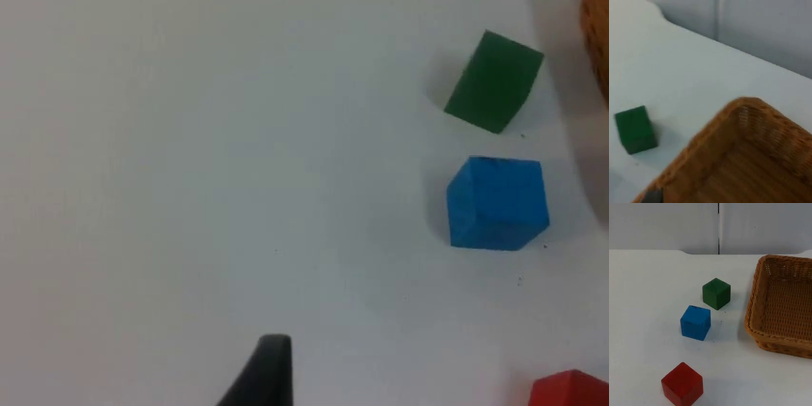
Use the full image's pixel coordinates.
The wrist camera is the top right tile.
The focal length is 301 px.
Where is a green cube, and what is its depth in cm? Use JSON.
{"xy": [635, 128], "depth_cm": 42.8}
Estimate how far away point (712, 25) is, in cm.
57.0
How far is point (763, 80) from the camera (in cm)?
50.6
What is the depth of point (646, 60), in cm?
54.4
